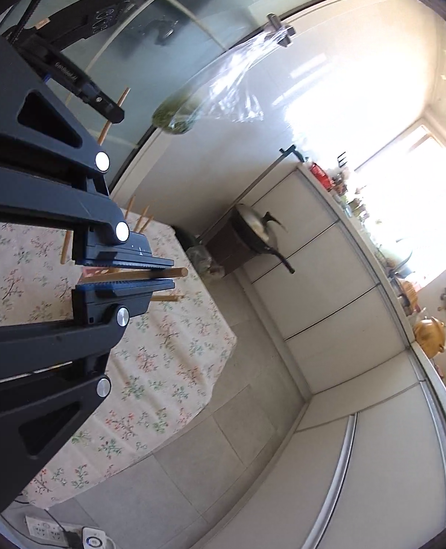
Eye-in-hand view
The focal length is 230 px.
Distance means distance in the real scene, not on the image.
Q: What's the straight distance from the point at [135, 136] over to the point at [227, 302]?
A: 95.9 centimeters.
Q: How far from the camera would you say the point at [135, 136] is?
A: 50.2 centimeters.
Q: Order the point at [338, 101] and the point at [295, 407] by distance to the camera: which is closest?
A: The point at [338, 101].
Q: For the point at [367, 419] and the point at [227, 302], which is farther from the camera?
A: The point at [227, 302].
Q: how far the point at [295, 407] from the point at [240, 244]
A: 98.6 centimeters.
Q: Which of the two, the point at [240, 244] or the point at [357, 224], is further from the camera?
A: The point at [357, 224].
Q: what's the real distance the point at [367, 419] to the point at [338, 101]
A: 140.2 centimeters.
